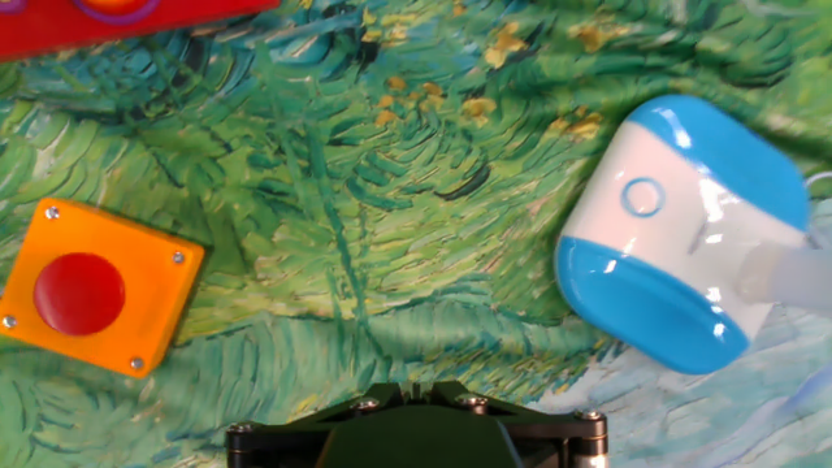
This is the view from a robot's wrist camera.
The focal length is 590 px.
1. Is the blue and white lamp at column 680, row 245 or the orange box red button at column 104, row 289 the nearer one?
orange box red button
